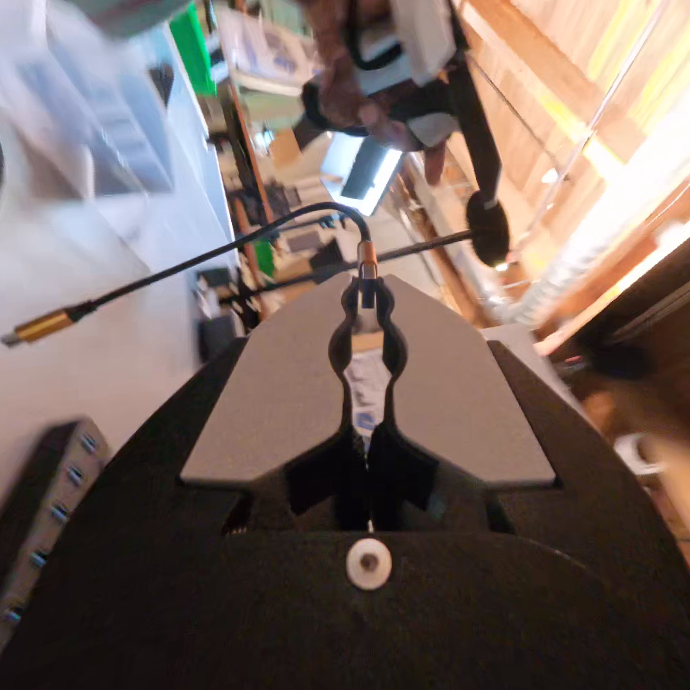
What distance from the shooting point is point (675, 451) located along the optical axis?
2.76 meters

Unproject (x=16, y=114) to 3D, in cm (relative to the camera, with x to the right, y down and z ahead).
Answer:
(-23.5, -16.9, 27.0)

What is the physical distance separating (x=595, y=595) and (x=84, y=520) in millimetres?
72

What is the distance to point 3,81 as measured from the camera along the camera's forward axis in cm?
25.4

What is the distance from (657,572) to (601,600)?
1.3 centimetres

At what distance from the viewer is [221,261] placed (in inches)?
19.15

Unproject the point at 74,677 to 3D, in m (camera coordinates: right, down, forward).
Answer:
(-0.028, 0.034, 0.047)

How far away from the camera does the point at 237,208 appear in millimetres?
2272

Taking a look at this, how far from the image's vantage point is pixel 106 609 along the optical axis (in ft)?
0.17

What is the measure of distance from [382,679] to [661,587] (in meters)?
0.04

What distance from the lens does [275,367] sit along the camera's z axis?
8.9 cm

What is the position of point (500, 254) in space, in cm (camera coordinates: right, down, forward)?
(77.5, -47.1, 179.0)

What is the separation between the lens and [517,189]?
3.74 meters

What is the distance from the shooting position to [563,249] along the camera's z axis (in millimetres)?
2367

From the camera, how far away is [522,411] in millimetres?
77
